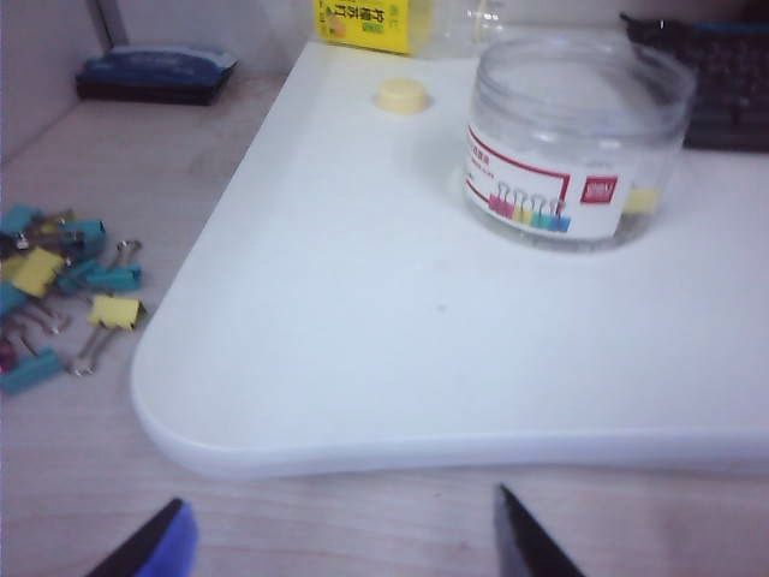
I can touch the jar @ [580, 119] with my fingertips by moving 8.4 centimeters to the right, 3.2 centimeters up and 16.7 centimeters forward.
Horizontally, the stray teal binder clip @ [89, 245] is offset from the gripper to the left.
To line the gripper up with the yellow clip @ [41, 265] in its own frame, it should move 19.1 centimeters to the left and 5.7 centimeters down.
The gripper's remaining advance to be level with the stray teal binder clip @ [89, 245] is 23.6 centimeters.
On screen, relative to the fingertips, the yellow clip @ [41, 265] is higher.
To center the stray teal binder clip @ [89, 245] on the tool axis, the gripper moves 17.7 centimeters to the left and 5.8 centimeters down.
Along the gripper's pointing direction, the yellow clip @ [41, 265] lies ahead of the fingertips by 20.9 centimeters.
